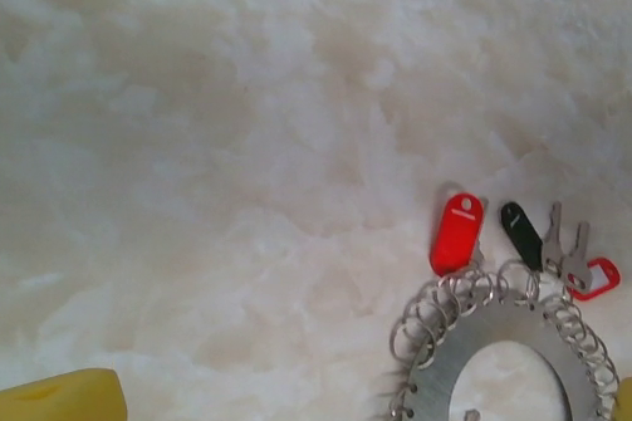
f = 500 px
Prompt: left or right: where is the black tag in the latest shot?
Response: right

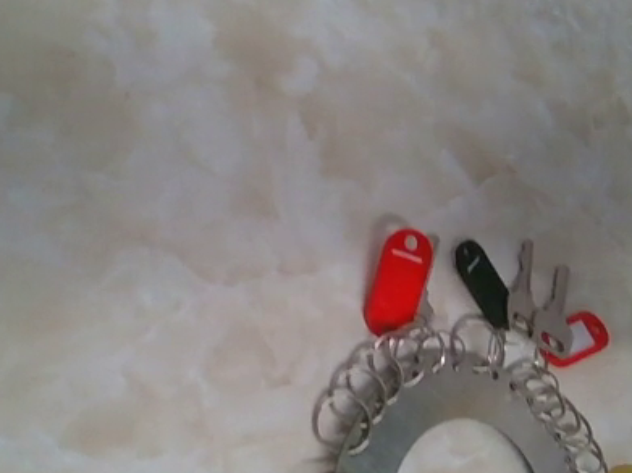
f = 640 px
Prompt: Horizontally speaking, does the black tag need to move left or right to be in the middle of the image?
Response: left

